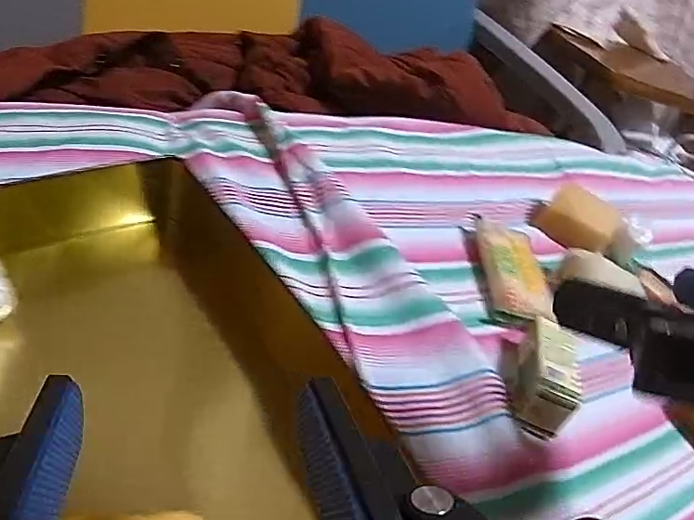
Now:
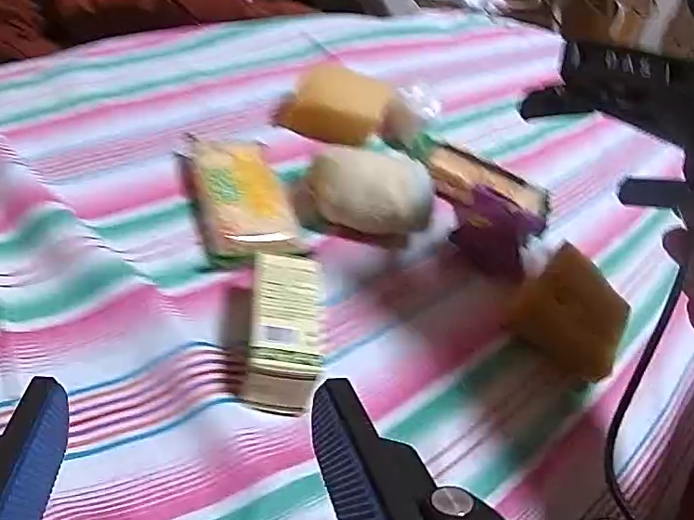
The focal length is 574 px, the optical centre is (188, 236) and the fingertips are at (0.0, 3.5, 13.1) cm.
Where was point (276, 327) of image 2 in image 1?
[553, 368]
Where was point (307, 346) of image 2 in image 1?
[572, 386]
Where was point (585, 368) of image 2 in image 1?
out of view
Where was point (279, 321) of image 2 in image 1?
[554, 364]
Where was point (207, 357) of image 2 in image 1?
[496, 381]
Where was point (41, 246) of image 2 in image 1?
[374, 271]
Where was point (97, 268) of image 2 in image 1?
[418, 299]
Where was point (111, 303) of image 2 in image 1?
[429, 327]
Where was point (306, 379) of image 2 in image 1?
[568, 408]
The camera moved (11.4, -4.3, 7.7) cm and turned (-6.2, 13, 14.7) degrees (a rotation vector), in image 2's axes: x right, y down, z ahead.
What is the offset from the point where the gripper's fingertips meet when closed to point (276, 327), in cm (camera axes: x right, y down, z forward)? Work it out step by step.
Same point in image 1: (553, 368)
Lens distortion: too large to triangulate
Depth by eye ~ 24.5 cm
Right of the camera = (x - centre x) * depth / focal length = (276 - 188) * 24.5 / 574 = 3.8 cm
Down from the camera = (y - centre y) * depth / focal length = (327 - 236) * 24.5 / 574 = 3.9 cm
From the fingertips = (right, down, depth) - fingertips = (3.8, 3.9, 24.5) - (0.0, 3.5, 13.1) = (3.8, 0.4, 11.4) cm
Between the fingers? no
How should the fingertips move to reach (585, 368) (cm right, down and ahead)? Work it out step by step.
Same point in image 1: out of view, so can't triangulate
Depth by eye ~ 25.4 cm
Right of the camera ~ 21.8 cm
Down from the camera ~ 7.2 cm
From the fingertips = (right, down, depth) - fingertips = (21.8, 7.2, 25.4) - (0.0, 3.5, 13.1) = (21.8, 3.7, 12.3) cm
Between the fingers? no
